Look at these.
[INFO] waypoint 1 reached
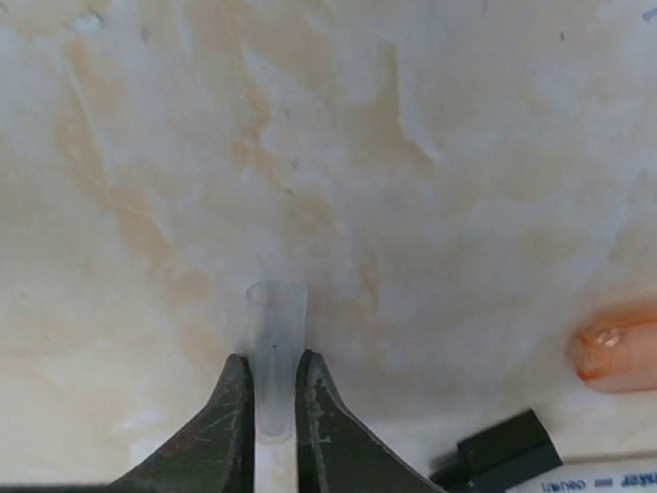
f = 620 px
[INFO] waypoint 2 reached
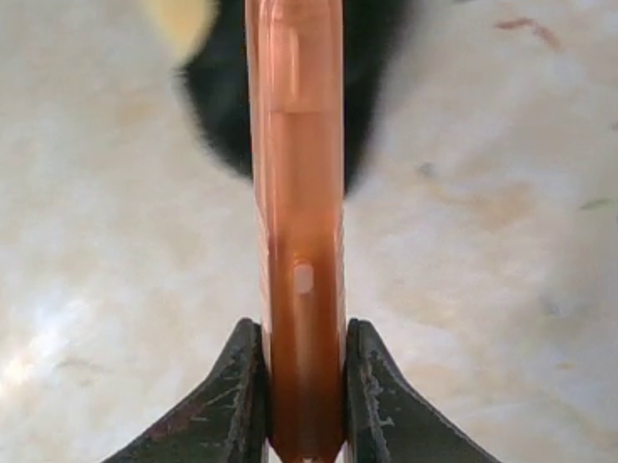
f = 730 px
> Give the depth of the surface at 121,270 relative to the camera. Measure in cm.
30.4
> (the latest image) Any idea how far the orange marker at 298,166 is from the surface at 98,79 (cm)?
23.9
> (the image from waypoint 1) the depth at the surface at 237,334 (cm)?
14.5
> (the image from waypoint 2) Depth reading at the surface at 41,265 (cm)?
32.8
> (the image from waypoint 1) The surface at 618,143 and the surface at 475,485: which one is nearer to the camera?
surface at 618,143
